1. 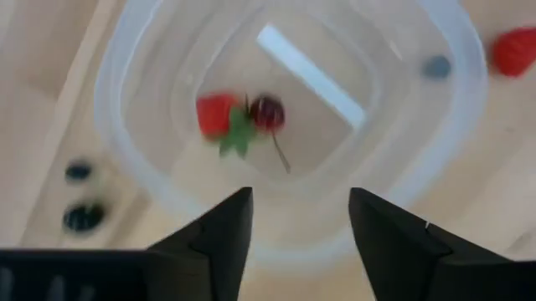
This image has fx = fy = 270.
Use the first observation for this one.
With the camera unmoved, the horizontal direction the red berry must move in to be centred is left.
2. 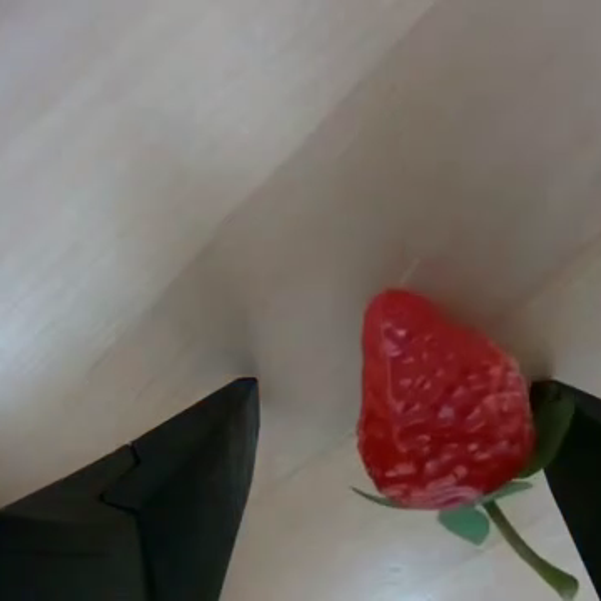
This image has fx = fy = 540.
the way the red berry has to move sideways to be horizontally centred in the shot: left.
